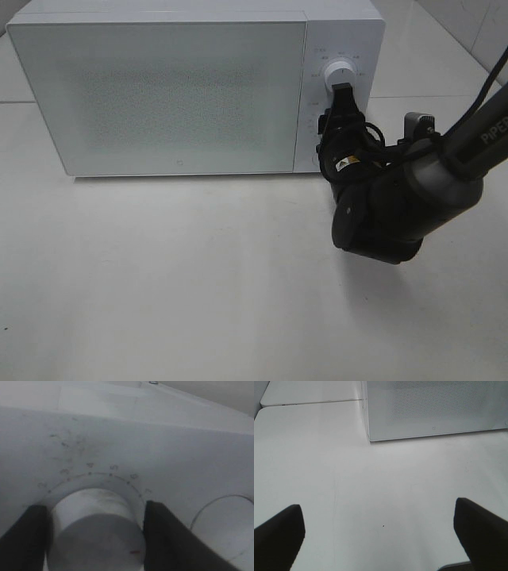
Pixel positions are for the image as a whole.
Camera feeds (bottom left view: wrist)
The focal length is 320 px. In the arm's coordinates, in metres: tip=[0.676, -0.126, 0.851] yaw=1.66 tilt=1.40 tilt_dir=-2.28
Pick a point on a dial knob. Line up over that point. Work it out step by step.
Dial knob: at (95, 549)
Going straight down, the gripper lands at: (93, 527)
Error right in the image ≈ 0.006 m
Error up in the image ≈ -0.009 m
Image right, in the arm's axes = (cos(yaw), sin(yaw)) = (cos(1.66), sin(1.66)) = (-0.089, 0.996)
Image up, in the arm's axes = (-sin(yaw), cos(yaw)) = (-0.996, -0.089)
Move = error right × image right + error up × image up = 0.006 × (-0.089, 0.996) + (-0.009) × (-0.996, -0.089) = (0.008, 0.007) m
Target = tip + move = (0.676, -0.126) + (0.008, 0.007) = (0.684, -0.119) m
Length of the move = √(0.008² + 0.007²) = 0.011 m
Lined up already (within 0.02 m)? 0.011 < 0.02, so yes
